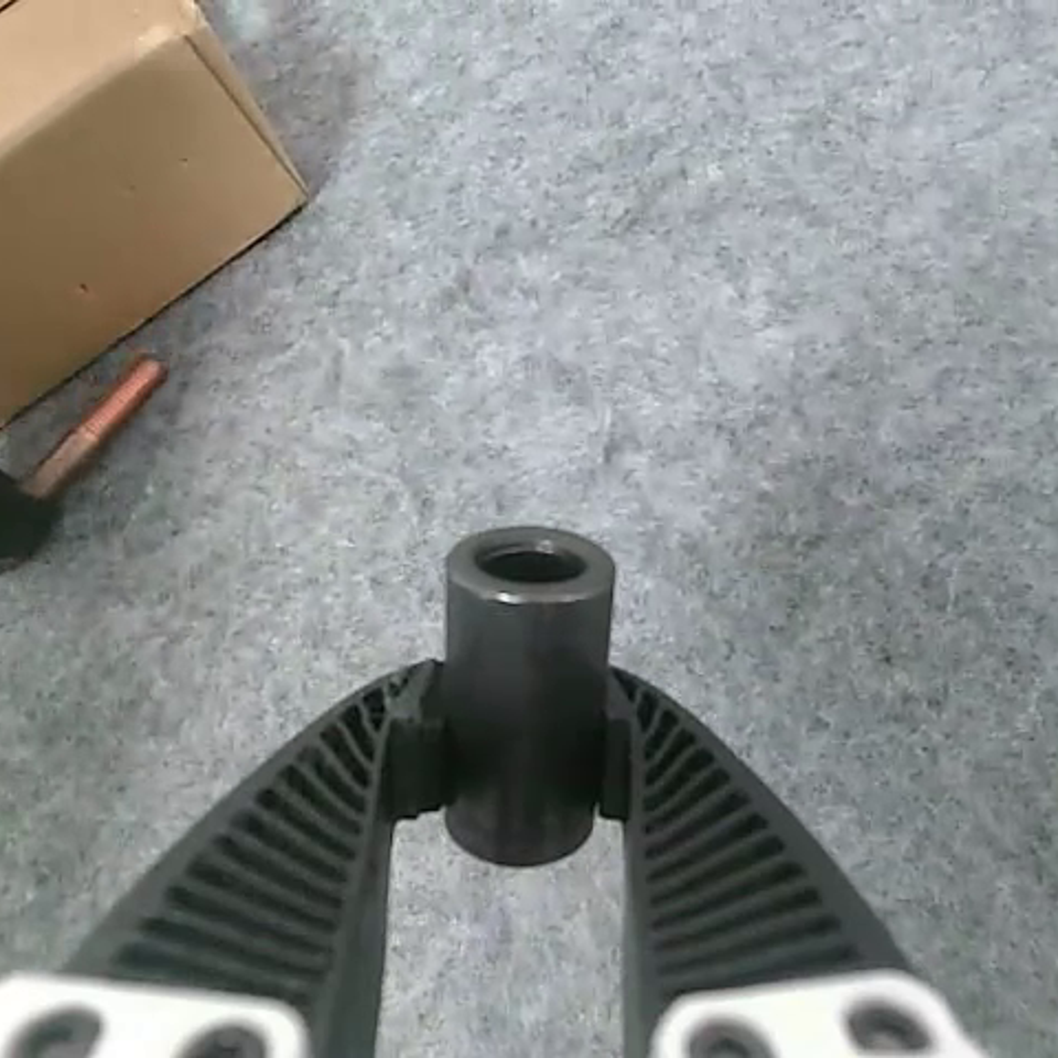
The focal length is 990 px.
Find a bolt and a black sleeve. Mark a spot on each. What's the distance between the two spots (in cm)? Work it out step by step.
Bolt: at (95, 426), depth ≈ 28.7 cm
Black sleeve: at (527, 662), depth ≈ 11.8 cm
Difference across the image ≈ 14.0 cm
Depth difference = 28.7 − 11.8 = 16.9 cm
Straight-line distance = √(difference across the image² + depth difference²) = √(14.0² + 16.9²) = 21.9 cm
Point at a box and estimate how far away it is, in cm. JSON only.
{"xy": [51, 243], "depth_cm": 27.0}
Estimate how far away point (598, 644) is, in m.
0.122
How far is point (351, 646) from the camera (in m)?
0.250
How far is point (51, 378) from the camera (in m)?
0.304
